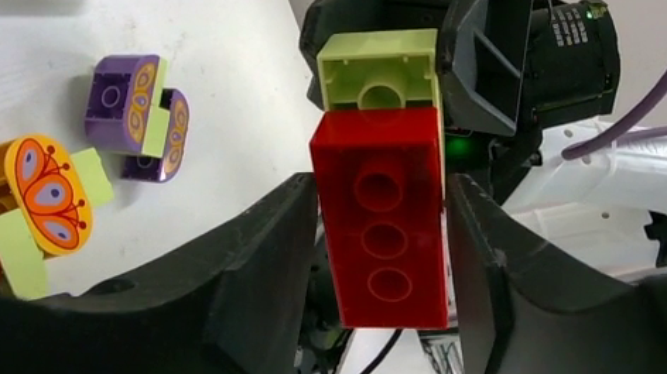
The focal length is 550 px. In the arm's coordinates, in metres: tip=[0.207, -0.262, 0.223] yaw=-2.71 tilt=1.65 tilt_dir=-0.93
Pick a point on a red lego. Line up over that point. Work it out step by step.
Red lego: at (379, 236)
Where the gripper would land: left of the image
Error right in the image ~ 0.006 m
Error up in the image ~ -0.011 m
Image right, in the arm's axes = (cos(yaw), sin(yaw)) = (cos(-2.71), sin(-2.71)) = (-0.908, -0.418)
Image up, in the arm's axes = (-sin(yaw), cos(yaw)) = (0.418, -0.908)
Move = error right * image right + error up * image up = 0.006 * (-0.908, -0.418) + (-0.011) * (0.418, -0.908) = (-0.010, 0.007) m
New position = tip + move = (0.207, -0.262) + (-0.010, 0.007) = (0.197, -0.255) m
Distance to move = sqrt((-0.010)**2 + 0.007**2) = 0.012 m
Lined up to begin with (within 0.02 m)? 0.012 < 0.02, so yes
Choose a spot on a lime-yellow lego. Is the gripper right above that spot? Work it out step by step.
Lime-yellow lego: at (376, 69)
Where the gripper would land: left of the image
Error right in the image ~ -0.024 m, ignoring height (the point only appears right of the landing spot because of the viewpoint)
Error up in the image ~ 0.019 m
Image right, in the arm's axes = (cos(yaw), sin(yaw)) = (cos(-2.71), sin(-2.71)) = (-0.908, -0.418)
Image up, in the arm's axes = (-sin(yaw), cos(yaw)) = (0.418, -0.908)
Move = error right * image right + error up * image up = -0.024 * (-0.908, -0.418) + 0.019 * (0.418, -0.908) = (0.030, -0.007) m
New position = tip + move = (0.207, -0.262) + (0.030, -0.007) = (0.237, -0.269) m
Distance to move = sqrt(0.030**2 + (-0.007)**2) = 0.031 m
Lined up (within 0.02 m)? 0.031 >= 0.02, so no
